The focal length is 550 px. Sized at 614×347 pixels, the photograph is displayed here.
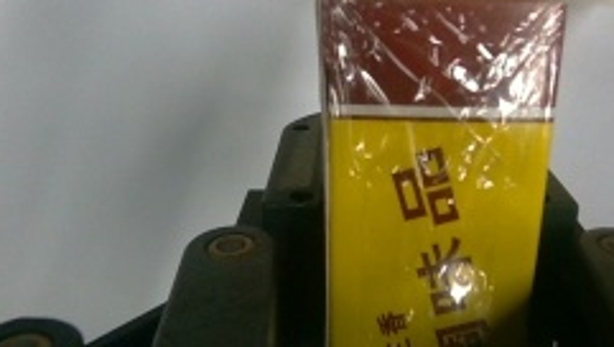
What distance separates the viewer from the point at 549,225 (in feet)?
0.263

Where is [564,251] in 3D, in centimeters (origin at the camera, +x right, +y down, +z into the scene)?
(3.7, 1.1, 7.9)

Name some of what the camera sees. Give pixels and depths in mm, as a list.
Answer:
- wrapped yellow box [439,230]: 72 mm

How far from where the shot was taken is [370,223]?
0.072m

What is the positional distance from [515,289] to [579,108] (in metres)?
0.215

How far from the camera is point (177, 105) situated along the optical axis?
25.5 centimetres

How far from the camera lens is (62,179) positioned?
0.856ft

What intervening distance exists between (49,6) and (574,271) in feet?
0.799

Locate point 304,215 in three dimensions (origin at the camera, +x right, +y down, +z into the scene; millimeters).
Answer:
(0, 6, 83)

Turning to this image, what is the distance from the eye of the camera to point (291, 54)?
0.251 meters

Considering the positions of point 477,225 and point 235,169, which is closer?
point 477,225

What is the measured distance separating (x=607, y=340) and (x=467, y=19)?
0.041 meters

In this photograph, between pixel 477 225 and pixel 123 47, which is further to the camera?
pixel 123 47

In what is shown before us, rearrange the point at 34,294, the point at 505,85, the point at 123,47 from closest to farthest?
the point at 505,85 < the point at 123,47 < the point at 34,294

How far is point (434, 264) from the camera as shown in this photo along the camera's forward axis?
0.073 meters

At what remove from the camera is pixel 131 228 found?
0.266 metres

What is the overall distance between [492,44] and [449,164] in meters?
0.016

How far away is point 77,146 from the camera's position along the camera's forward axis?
0.846 ft
